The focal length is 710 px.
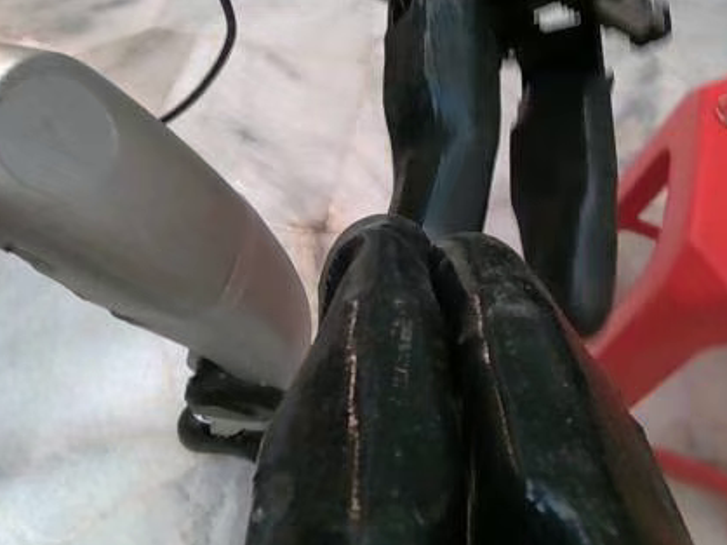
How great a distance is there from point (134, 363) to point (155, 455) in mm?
123

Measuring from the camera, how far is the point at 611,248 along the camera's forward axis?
154mm

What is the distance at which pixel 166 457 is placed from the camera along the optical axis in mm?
858

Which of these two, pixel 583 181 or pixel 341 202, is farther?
pixel 341 202

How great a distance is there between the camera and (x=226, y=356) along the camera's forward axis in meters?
0.459

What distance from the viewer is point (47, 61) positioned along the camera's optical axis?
286mm

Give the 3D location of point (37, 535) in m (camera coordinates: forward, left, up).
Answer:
(0.827, 0.364, -0.292)

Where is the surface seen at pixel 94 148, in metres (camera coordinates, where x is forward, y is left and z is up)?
(0.301, 0.115, 0.053)

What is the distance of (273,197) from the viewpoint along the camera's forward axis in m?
1.034

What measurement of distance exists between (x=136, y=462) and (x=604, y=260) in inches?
31.71

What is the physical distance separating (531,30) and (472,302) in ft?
0.401

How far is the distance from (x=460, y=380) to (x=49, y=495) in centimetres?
89.5

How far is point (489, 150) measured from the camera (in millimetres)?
140

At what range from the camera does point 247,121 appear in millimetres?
1104

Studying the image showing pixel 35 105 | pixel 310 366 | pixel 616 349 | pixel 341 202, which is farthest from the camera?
pixel 341 202

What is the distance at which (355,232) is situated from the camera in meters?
0.090

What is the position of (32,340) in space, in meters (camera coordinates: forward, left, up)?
(0.934, 0.427, -0.086)

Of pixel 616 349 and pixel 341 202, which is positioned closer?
pixel 616 349

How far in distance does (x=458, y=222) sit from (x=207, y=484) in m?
0.777

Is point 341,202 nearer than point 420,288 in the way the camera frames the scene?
No

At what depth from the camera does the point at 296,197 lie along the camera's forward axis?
1034 mm

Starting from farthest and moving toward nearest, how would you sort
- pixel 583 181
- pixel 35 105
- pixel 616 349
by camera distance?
pixel 616 349, pixel 35 105, pixel 583 181

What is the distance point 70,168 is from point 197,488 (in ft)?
2.045
